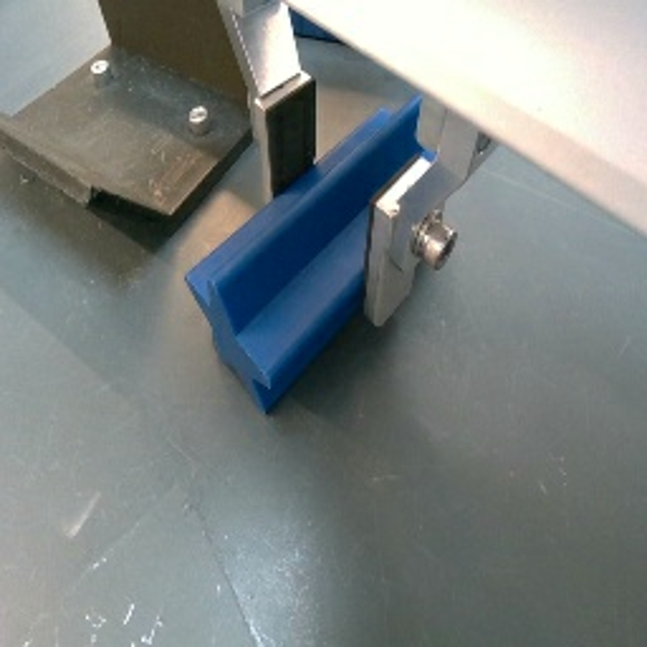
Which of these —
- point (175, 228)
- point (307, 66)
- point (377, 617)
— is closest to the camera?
point (377, 617)

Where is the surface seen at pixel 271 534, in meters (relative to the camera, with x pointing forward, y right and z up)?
(0.118, -0.013, -0.048)

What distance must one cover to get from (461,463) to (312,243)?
0.236 feet

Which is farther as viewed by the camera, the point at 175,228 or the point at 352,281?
the point at 175,228

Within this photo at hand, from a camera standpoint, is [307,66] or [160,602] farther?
[307,66]

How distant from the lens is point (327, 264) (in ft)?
0.432

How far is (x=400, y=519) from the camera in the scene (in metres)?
0.119

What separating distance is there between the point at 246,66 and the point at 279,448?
0.092 meters

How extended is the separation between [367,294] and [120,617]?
0.100m

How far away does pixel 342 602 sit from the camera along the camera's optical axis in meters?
0.109

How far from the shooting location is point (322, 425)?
134 mm

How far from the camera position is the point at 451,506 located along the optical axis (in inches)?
4.72

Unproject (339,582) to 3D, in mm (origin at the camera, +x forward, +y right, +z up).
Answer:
(112, 7, -55)

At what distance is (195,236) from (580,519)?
0.535 ft

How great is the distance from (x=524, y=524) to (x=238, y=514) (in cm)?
8.6

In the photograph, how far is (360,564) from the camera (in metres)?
0.114

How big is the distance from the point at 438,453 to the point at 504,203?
0.331ft

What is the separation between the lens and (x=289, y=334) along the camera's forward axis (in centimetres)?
11.7

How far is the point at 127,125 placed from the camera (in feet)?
0.671

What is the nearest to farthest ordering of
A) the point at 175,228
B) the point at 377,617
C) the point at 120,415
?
the point at 377,617 < the point at 120,415 < the point at 175,228

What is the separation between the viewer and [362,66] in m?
0.237

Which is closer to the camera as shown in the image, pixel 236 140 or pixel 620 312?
pixel 620 312

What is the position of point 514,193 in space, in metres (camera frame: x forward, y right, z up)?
(0.182, 0.092, 0.045)
